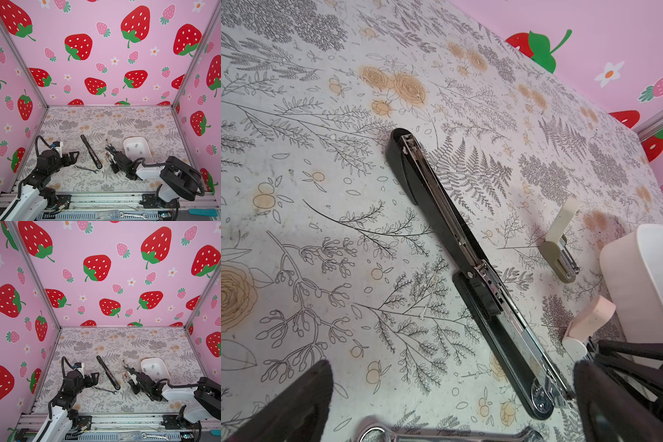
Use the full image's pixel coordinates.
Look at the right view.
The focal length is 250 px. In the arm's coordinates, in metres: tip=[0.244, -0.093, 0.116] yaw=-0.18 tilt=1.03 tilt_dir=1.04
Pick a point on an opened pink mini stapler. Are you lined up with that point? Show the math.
Opened pink mini stapler: pixel (590, 318)
Where the gripper would land, going straight down: (377, 371)
Offset right in the image ≈ 0.195 m
Offset up in the image ≈ 0.041 m
Image right, in the arm's axes = (cos(yaw), sin(yaw)) = (cos(-0.18), sin(-0.18)) = (0.984, -0.179)
Image up, in the arm's axes = (-sin(yaw), cos(yaw)) = (0.179, 0.984)
Move = offset right * image right + offset up * image up = 0.195 * (0.984, -0.179) + 0.041 * (0.179, 0.984) = (0.199, 0.005) m
New position = tip + move = (0.244, -0.093) + (0.199, 0.005) = (0.443, -0.088) m
Length of the move = sqrt(0.199^2 + 0.005^2) = 0.199 m
Lined up (within 0.02 m)? 0.199 >= 0.02, so no
